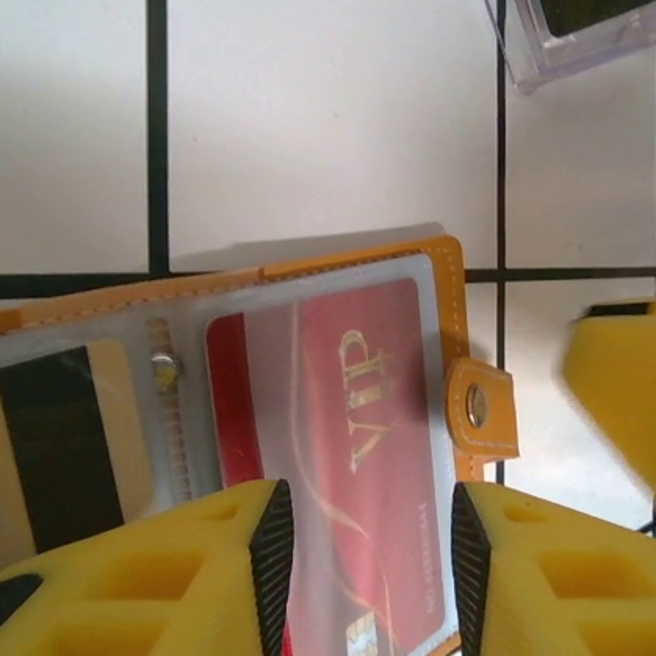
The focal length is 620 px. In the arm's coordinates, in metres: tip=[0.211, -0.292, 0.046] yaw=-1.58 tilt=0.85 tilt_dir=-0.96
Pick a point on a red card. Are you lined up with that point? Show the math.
Red card: pixel (326, 370)
Spot straight below the gripper: (266, 466)
Error right in the picture: about 0.014 m
Error up in the picture: about 0.016 m
Picture right, in the arm's axes = (cos(yaw), sin(yaw)) = (cos(-1.58), sin(-1.58)) = (-0.009, -1.000)
Picture up, in the arm's axes = (-sin(yaw), cos(yaw)) = (1.000, -0.009)
Move = error right * picture right + error up * picture up = 0.014 * (-0.009, -1.000) + 0.016 * (1.000, -0.009) = (0.016, -0.014) m
Target = tip + move = (0.211, -0.292) + (0.016, -0.014) = (0.227, -0.306) m
Length of the move = sqrt(0.016^2 + (-0.014)^2) = 0.021 m
Lined up (within 0.02 m)? 0.021 >= 0.02, so no
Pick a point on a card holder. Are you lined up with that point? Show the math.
Card holder: pixel (124, 448)
Spot straight below the gripper: (266, 466)
Error right in the picture: about -0.024 m
Error up in the picture: about 0.007 m
Picture right, in the arm's axes = (cos(yaw), sin(yaw)) = (cos(-1.58), sin(-1.58)) = (-0.009, -1.000)
Picture up, in the arm's axes = (-sin(yaw), cos(yaw)) = (1.000, -0.009)
Move = error right * picture right + error up * picture up = -0.024 * (-0.009, -1.000) + 0.007 * (1.000, -0.009) = (0.007, 0.024) m
Target = tip + move = (0.211, -0.292) + (0.007, 0.024) = (0.218, -0.268) m
Length of the move = sqrt(0.007^2 + 0.024^2) = 0.025 m
Lined up (within 0.02 m)? 0.025 >= 0.02, so no
